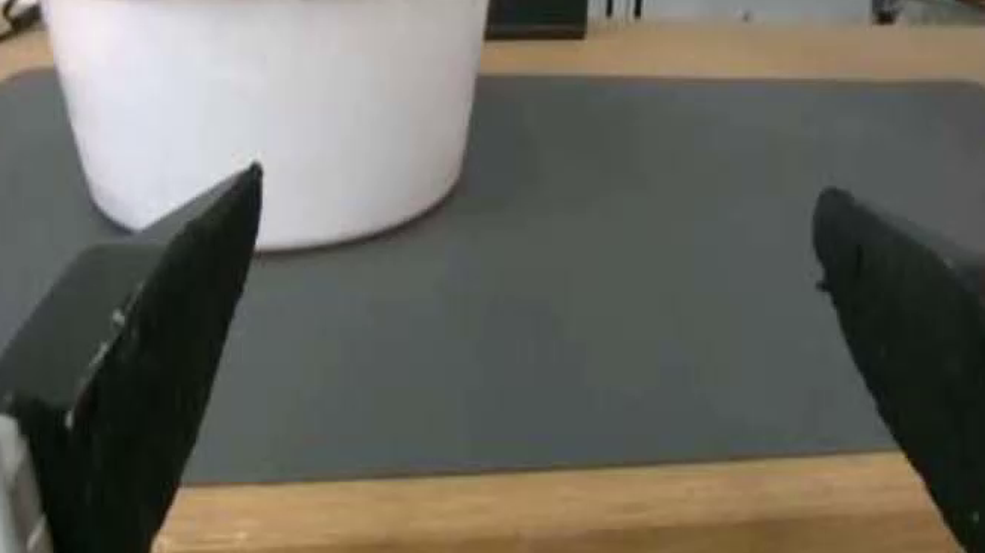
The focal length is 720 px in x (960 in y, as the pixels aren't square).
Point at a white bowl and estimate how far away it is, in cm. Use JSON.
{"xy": [310, 55], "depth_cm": 28.4}
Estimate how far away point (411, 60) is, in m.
0.310
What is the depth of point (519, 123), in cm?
48.7
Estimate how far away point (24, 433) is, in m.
0.077
